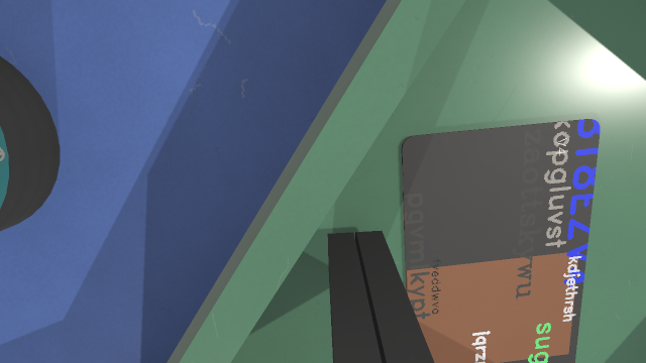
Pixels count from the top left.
In camera coordinates, the card at (500,239) has a depth of 9.2cm.
The distance of the spot at (443,79) from the tray at (449,94) is about 0.4cm.
In this image, the depth of the spot at (612,64) is roughly 8.4cm.
The depth of the spot at (9,102) is 7.1cm.
Looking through the camera, the spot at (597,173) is about 9.0cm away.
The distance between the camera and the spot at (164,173) comes out to 8.6cm.
The depth of the tray at (449,94) is 8.3cm.
The estimated distance from the card at (500,239) to the spot at (5,3) is 13.8cm.
